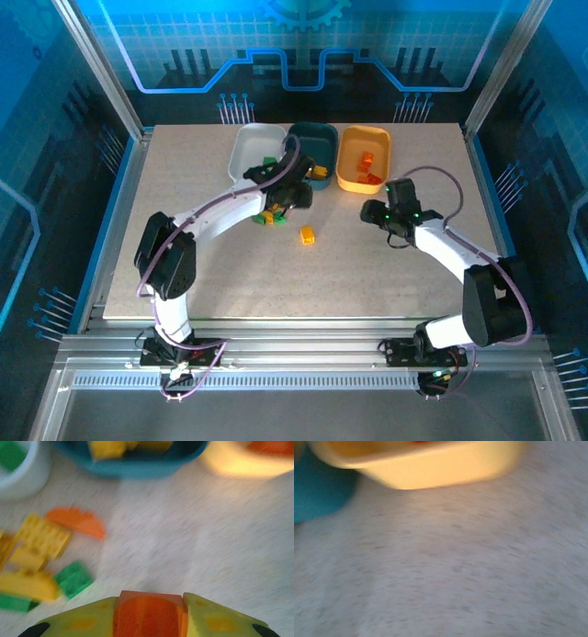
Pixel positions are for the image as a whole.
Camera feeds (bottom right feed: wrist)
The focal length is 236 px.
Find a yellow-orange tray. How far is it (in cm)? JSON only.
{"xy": [431, 467], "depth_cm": 15.8}
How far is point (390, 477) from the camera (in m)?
0.176
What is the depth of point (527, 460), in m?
0.184
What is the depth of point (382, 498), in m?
0.224
